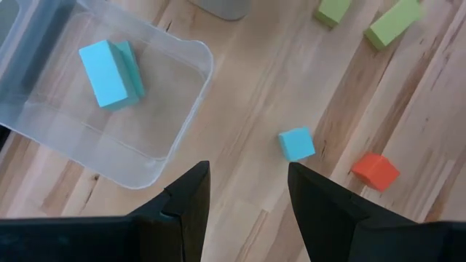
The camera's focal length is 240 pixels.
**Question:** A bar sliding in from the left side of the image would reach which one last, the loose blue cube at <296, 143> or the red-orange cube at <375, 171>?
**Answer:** the red-orange cube

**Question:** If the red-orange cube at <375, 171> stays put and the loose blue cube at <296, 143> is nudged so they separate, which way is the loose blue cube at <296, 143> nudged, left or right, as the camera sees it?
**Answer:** left

